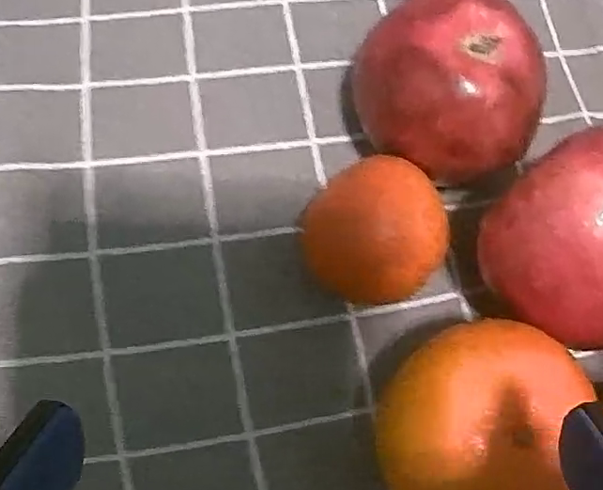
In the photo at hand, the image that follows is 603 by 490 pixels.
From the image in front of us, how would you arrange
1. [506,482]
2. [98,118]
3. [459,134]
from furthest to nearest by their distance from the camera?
[98,118] → [459,134] → [506,482]

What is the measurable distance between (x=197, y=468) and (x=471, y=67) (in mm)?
146

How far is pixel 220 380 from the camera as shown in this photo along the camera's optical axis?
0.580 ft

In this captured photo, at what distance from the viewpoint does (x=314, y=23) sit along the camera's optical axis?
0.22 m

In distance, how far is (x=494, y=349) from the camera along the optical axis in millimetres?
147

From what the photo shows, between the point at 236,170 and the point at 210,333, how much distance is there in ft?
0.19

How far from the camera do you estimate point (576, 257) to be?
142 mm

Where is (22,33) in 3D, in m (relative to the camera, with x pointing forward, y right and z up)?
(0.195, -0.109, 0.082)

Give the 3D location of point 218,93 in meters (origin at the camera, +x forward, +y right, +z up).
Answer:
(0.208, -0.031, 0.056)

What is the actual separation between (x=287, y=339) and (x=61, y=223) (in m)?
0.08

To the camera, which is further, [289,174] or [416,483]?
[289,174]

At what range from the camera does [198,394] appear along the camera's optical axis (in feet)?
0.57

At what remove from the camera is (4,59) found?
19.0 centimetres

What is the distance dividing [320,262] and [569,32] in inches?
6.77

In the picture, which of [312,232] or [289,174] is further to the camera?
[289,174]

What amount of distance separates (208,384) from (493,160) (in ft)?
0.37

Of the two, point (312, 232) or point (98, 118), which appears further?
point (98, 118)

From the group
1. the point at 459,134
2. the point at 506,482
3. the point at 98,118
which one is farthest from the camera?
the point at 98,118

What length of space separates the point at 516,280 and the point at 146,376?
4.51 inches

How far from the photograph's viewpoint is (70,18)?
7.99 inches

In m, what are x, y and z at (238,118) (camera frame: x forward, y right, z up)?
(0.206, -0.023, 0.046)

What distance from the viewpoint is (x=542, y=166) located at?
152 mm

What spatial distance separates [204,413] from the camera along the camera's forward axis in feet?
0.56
